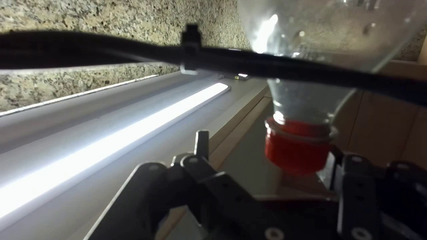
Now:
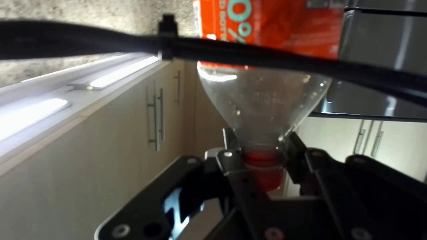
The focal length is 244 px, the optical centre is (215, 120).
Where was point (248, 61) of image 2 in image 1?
moved
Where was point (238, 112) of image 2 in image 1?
moved
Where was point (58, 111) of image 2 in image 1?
[223, 93]
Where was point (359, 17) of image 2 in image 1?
out of view
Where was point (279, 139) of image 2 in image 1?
moved
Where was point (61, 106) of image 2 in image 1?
[224, 90]
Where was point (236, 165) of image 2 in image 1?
on the gripper
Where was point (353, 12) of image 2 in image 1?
out of view
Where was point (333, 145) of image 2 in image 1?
out of view
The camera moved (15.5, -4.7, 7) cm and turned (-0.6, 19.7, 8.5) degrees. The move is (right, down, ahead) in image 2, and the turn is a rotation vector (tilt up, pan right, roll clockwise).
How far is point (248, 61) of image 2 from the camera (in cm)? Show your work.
In image 1: it moved, so can't triangulate
Estimated depth: about 9.1 cm
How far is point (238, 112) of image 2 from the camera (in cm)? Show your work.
In image 1: it moved, so can't triangulate
Estimated depth: about 12.3 cm
